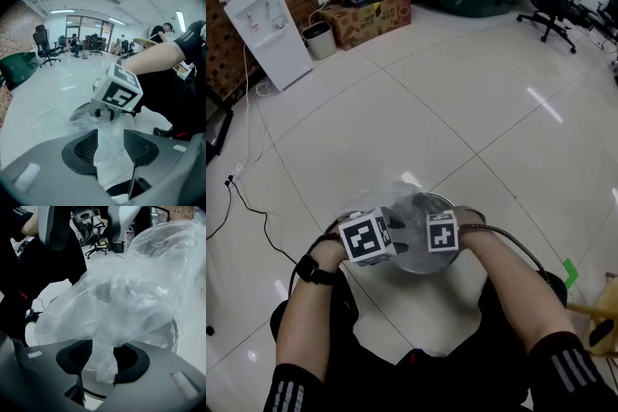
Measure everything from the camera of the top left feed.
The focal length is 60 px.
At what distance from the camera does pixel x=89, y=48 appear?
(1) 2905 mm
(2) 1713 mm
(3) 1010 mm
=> 1
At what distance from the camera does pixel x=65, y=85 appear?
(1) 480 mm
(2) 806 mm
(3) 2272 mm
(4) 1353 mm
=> 2
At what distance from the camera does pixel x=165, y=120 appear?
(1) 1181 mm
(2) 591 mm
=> 2
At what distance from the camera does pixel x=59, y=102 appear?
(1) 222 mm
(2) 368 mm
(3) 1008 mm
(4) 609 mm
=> 4
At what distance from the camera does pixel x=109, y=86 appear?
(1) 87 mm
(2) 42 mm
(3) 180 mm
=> 1
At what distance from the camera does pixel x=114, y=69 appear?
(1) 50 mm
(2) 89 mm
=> 2
